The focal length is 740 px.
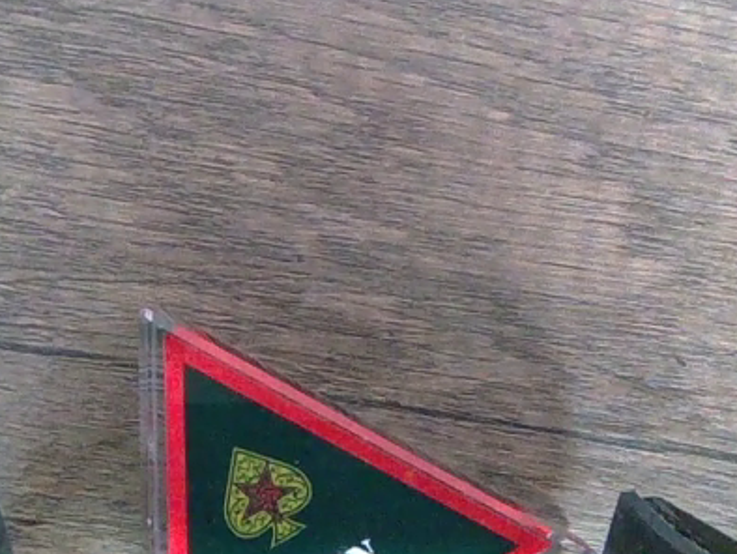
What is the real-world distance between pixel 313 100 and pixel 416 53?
0.052 ft

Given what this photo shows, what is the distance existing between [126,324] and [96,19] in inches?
1.65

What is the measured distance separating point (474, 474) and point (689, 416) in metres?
0.033

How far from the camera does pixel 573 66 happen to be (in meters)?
0.106

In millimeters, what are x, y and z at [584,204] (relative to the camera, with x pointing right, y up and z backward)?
(31, 10, -107)

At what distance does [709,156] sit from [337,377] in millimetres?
62

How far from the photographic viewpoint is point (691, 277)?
0.361ft

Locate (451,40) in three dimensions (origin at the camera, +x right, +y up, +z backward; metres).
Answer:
(0.011, 0.033, -0.104)

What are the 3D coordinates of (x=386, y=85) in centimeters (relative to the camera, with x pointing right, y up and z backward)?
(0.2, 2.7, -10.3)

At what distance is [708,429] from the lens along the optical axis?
4.38 inches

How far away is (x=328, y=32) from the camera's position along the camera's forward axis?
0.101 metres

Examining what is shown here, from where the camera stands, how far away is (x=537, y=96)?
106 millimetres

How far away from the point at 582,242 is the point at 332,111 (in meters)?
0.040

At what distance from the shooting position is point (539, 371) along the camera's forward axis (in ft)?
0.352

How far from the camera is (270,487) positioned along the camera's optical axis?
9.9 cm

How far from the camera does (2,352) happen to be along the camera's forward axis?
0.318ft

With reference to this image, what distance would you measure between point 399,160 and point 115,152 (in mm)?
39

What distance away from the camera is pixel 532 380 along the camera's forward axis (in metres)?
0.107
